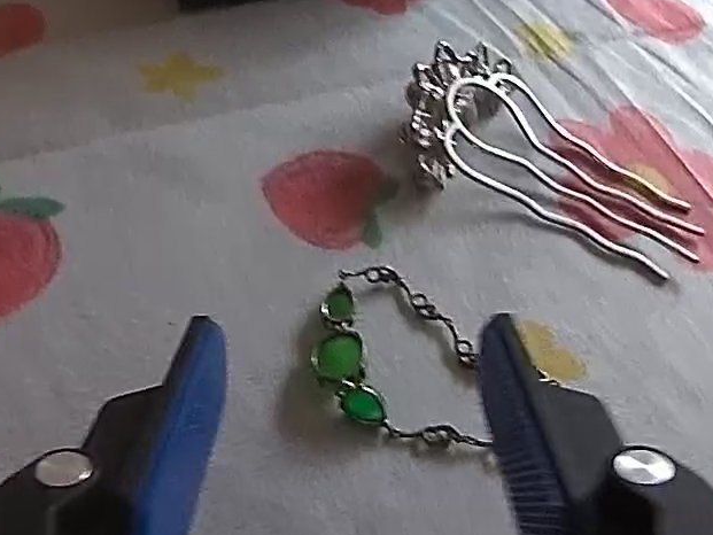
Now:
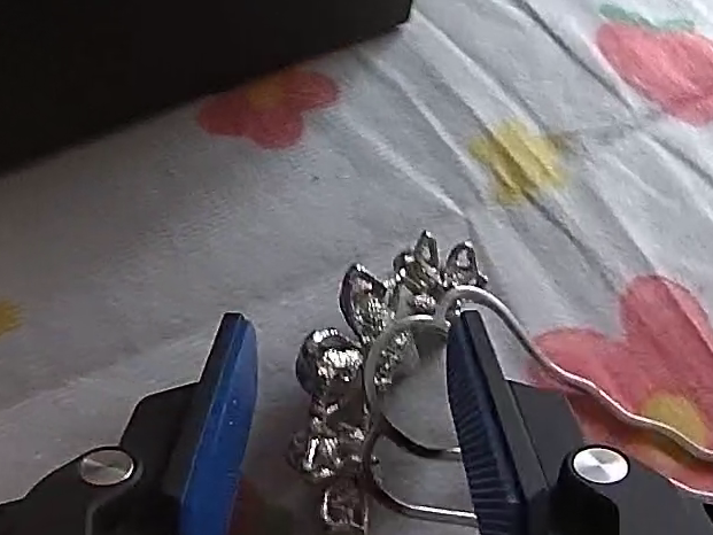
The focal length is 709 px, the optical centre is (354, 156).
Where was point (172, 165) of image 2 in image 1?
[323, 15]
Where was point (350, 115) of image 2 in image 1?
[436, 6]
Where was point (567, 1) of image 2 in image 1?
out of view
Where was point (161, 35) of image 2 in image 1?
out of view
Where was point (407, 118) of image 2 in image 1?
[472, 11]
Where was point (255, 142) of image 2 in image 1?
[375, 11]
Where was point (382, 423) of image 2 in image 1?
[458, 137]
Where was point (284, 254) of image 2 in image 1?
[395, 62]
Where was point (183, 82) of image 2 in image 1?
out of view
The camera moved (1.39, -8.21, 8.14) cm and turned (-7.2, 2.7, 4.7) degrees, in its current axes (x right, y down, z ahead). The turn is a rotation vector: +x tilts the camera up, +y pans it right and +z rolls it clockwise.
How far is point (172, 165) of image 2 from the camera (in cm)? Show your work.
Same point in image 1: (323, 15)
Lens distortion: small
Corrected for the turn = (323, 15) rotated by (7.2, -2.7, -4.7) degrees = (272, -77)
Parallax in y = -77 − 165 = -242 px
Pixels from centre = -77 − 156 = -233 px
Depth = (focal length × move down − pixels from centre × move ahead) ÷ parallax = (709 × (-8.21) − (-233) × 8.14) ÷ (-242) = (-5820.89 − (-1896.62)) ÷ (-242) = -3924.27 ÷ (-242) = 16.2 cm
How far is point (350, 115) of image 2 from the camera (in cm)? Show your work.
Same point in image 1: (436, 6)
Lens distortion: small
Corrected for the turn = (436, 6) rotated by (7.2, -2.7, -4.7) degrees = (388, -94)
Parallax in y = -94 − 115 = -209 px
Pixels from centre = -94 − 156 = -250 px
Depth = (focal length × move down − pixels from centre × move ahead) ÷ parallax = (709 × (-8.21) − (-250) × 8.14) ÷ (-209) = (-5820.89 − (-2035)) ÷ (-209) = -3785.89 ÷ (-209) = 18.1 cm
